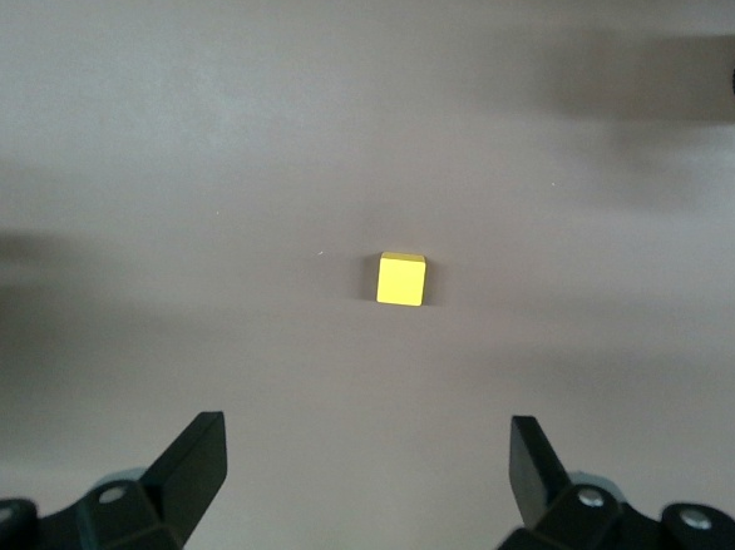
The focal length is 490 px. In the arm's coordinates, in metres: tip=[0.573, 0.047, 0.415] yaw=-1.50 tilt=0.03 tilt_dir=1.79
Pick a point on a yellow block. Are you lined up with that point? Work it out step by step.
Yellow block: pixel (403, 271)
Going straight down, the gripper lands at: (400, 265)
Error right in the picture ≈ 0.003 m
Error up in the picture ≈ -0.007 m
Picture right, in the arm's axes = (cos(yaw), sin(yaw)) = (cos(-1.50), sin(-1.50)) = (0.071, -0.997)
Picture up, in the arm's axes = (-sin(yaw), cos(yaw)) = (0.997, 0.071)
Move = error right × picture right + error up × picture up = 0.003 × (0.071, -0.997) + (-0.007) × (0.997, 0.071) = (-0.007, -0.003) m
New position = tip + move = (0.573, 0.047) + (-0.007, -0.003) = (0.566, 0.044) m
Distance to move = √((-0.007)² + (-0.003)²) = 0.008 m
Lined up (within 0.02 m)? 0.008 < 0.02, so yes
